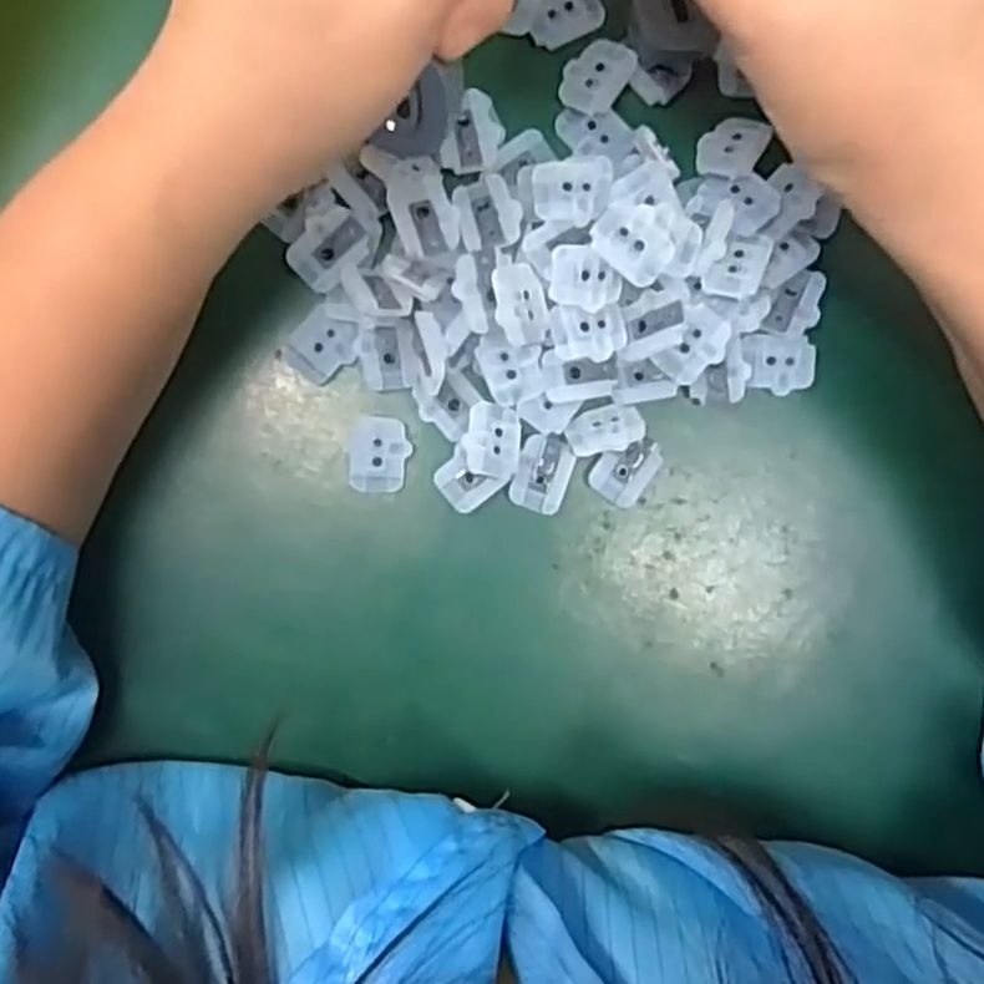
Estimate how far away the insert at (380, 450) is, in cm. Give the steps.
Edges: (380, 416), (380, 494)
Real span: about 2.2 cm
Span in pixels = 494 - 416 = 78 px
Focal length: about 880 px
Distance = focal length * real span / span in pixels = 880 * 2.2 / 78 = 24.8 cm
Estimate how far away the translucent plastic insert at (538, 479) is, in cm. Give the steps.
Edges: (555, 436), (530, 510)
Real span: about 2.3 cm
Span in pixels = sqrt((555 - 530)^2 + (510 - 436)^2) = 78 px
Distance = focal length * real span / span in pixels = 880 * 2.3 / 78 = 25.9 cm
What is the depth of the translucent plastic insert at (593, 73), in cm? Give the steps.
Edges: (619, 42), (574, 110)
Real span: about 2.3 cm
Span in pixels = sqrt((619 - 574)^2 + (110 - 42)^2) = 82 px
Distance = focal length * real span / span in pixels = 880 * 2.3 / 82 = 24.7 cm
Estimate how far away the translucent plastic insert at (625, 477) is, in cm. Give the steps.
Edges: (648, 438), (605, 499)
Real span: about 2.2 cm
Span in pixels = sqrt((648 - 605)^2 + (499 - 438)^2) = 75 px
Distance = focal length * real span / span in pixels = 880 * 2.2 / 75 = 25.8 cm
